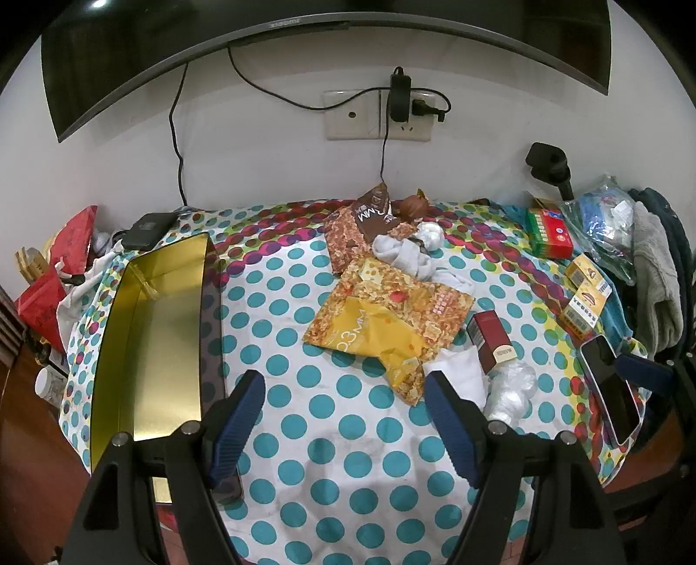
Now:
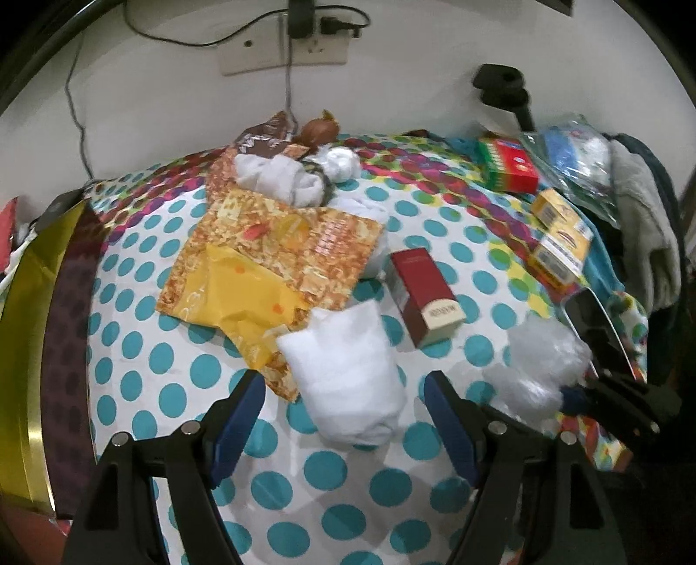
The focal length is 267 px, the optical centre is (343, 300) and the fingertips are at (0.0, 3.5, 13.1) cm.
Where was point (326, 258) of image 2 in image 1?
[439, 316]
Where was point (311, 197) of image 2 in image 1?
[426, 273]
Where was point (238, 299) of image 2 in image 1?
[390, 340]
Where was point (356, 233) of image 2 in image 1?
[458, 302]
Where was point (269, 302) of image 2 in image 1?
[406, 343]
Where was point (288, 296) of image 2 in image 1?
[416, 339]
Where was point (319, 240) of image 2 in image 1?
[435, 305]
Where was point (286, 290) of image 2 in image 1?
[415, 335]
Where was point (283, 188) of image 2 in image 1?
[413, 267]
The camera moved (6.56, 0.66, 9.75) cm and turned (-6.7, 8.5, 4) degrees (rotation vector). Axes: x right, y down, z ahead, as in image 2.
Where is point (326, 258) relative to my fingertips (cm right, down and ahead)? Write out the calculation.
In image 1: (439, 316)
Lens distortion: too large to triangulate
Depth ≈ 15.9 cm
Right of the camera = (x - centre x) · depth / focal length = (326 - 343) · 15.9 / 267 = -1.0 cm
Down from the camera = (y - centre y) · depth / focal length = (258 - 300) · 15.9 / 267 = -2.5 cm
From the fingertips = (right, down, depth) - fingertips = (-1.0, -2.5, 15.9) - (0.0, 3.5, 13.1) = (-1.0, -6.0, 2.8) cm
Between the fingers? no
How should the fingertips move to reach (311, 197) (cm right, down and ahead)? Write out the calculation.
In image 1: (426, 273)
Lens distortion: too large to triangulate
Depth ≈ 17.6 cm
Right of the camera ≈ -2.3 cm
Down from the camera ≈ -7.1 cm
From the fingertips = (right, down, depth) - fingertips = (-2.3, -7.1, 17.6) - (0.0, 3.5, 13.1) = (-2.3, -10.6, 4.5) cm
Between the fingers? no
